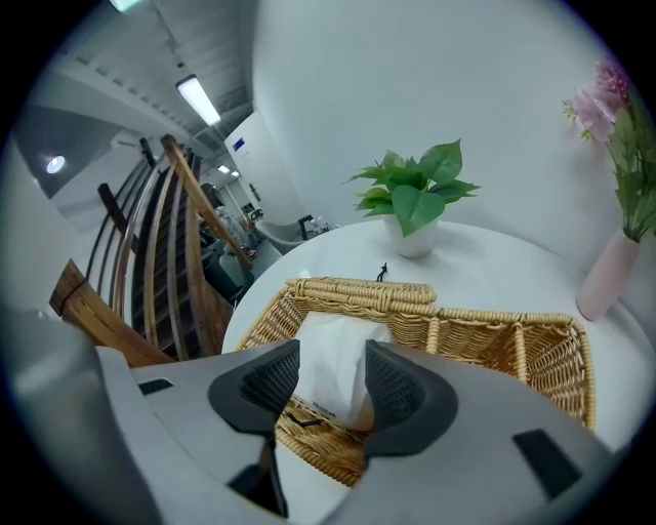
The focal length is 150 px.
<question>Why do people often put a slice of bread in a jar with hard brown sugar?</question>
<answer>Its moisture softens the sugar</answer>
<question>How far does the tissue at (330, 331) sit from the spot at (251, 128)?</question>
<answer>3.02m</answer>
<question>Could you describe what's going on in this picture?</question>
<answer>A gripper with dark fingertips reaches toward a soft white item in a wicker basket on a white table. A leafy potted plant and a pink vase of flowers stand near the wall behind it. To the left, a wooden railing leads the eye toward a room with chairs and ceiling lights.</answer>
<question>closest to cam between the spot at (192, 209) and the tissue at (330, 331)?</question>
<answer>The tissue at (330, 331)</answer>
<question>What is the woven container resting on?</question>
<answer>A white, rounded tabletop</answer>
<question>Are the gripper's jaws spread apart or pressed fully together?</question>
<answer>Spread apart</answer>
